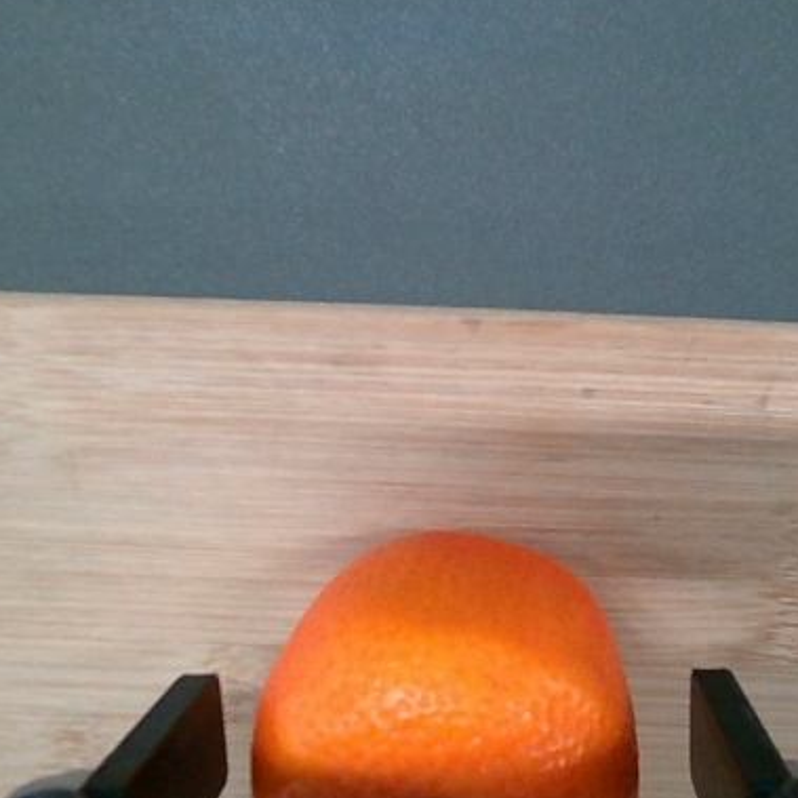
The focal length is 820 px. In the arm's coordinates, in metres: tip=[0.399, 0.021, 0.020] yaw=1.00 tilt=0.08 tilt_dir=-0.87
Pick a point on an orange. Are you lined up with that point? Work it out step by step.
Orange: at (441, 704)
Going straight down, the gripper lands at: (460, 725)
Error right in the image ≈ 0.002 m
Error up in the image ≈ 0.027 m
Image right, in the arm's axes = (cos(yaw), sin(yaw)) = (cos(1.00), sin(1.00)) = (0.540, 0.841)
Image up, in the arm's axes = (-sin(yaw), cos(yaw)) = (-0.841, 0.540)
Move = error right × image right + error up × image up = 0.002 × (0.540, 0.841) + 0.027 × (-0.841, 0.540) = (-0.022, 0.016) m
New position = tip + move = (0.399, 0.021) + (-0.022, 0.016) = (0.377, 0.037) m
Distance to move = √((-0.022)² + 0.016²) = 0.027 m
Lined up (within 0.02 m)? 0.027 ≥ 0.02, so no
